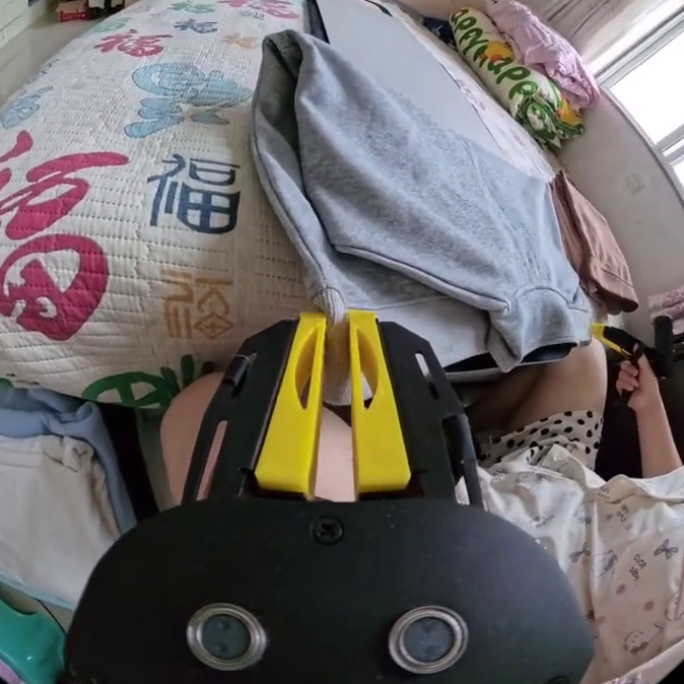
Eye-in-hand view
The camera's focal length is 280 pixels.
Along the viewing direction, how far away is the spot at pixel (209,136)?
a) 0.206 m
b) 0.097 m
a) 0.206 m
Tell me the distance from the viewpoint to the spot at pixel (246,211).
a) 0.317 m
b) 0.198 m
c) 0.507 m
b) 0.198 m
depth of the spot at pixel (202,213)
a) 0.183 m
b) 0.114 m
a) 0.183 m
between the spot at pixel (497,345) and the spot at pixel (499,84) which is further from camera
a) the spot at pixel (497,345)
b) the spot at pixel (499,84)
b) the spot at pixel (499,84)
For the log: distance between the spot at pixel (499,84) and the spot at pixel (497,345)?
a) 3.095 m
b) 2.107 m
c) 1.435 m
c) 1.435 m
